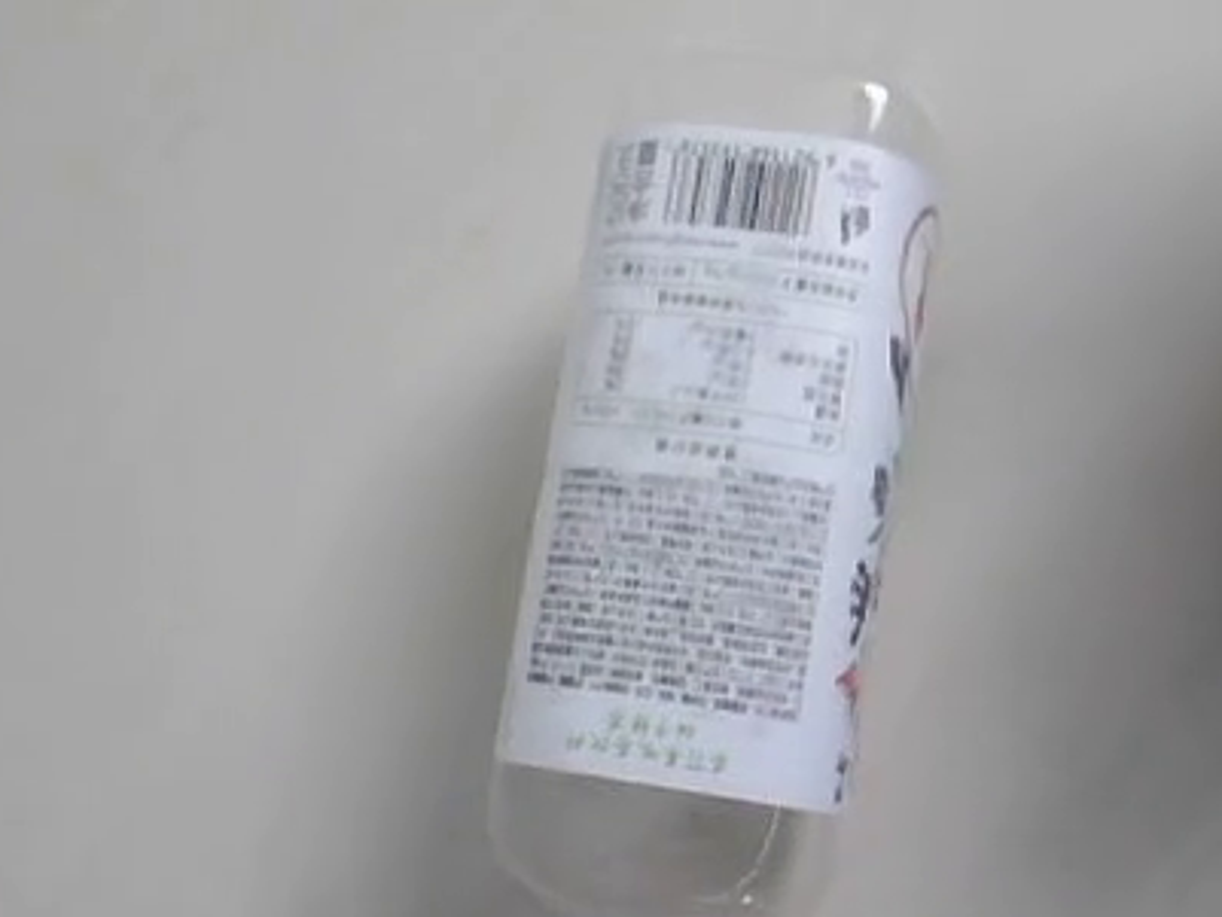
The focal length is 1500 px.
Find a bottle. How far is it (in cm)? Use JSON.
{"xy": [705, 577], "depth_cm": 24.2}
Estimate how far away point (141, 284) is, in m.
0.331
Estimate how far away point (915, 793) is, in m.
0.296
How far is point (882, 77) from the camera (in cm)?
31.3
